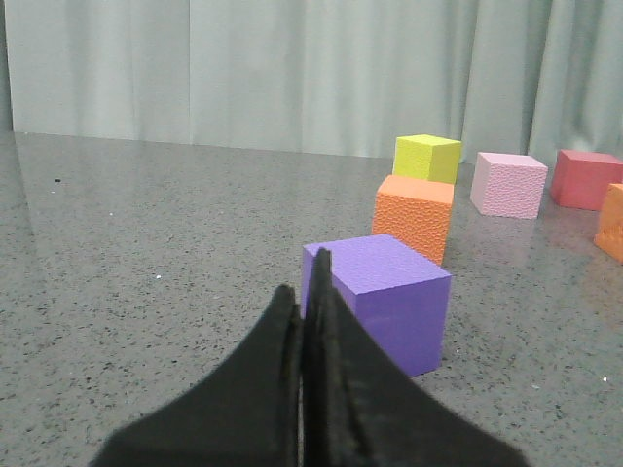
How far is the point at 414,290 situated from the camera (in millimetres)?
242

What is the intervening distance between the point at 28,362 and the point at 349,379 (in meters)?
0.24

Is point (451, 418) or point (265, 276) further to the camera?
point (265, 276)

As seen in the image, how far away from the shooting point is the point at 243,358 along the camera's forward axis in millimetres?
83

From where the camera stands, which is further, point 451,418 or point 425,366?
point 425,366

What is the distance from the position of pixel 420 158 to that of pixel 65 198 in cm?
41.1

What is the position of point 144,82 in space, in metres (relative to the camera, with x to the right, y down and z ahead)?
(-0.265, -0.205, 0.757)

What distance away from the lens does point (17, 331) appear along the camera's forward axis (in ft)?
0.91

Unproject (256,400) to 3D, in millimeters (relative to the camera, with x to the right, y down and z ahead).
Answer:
(-8, 27, 68)

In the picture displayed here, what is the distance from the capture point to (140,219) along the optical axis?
18.01 inches

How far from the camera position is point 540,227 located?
0.51 m

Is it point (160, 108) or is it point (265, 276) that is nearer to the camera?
point (265, 276)

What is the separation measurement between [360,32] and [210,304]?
1.762 feet

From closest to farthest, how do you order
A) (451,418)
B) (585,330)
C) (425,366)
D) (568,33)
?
1. (451,418)
2. (425,366)
3. (585,330)
4. (568,33)

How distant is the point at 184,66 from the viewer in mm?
747

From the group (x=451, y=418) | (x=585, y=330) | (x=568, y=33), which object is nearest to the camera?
(x=451, y=418)

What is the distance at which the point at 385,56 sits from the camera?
2.388ft

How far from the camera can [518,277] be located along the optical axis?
0.39 meters

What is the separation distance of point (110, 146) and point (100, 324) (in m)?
0.51

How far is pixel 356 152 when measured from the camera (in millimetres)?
782

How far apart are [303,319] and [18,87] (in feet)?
2.70

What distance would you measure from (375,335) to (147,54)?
2.152 feet

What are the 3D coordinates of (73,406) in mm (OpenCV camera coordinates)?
(-113, 92, 227)
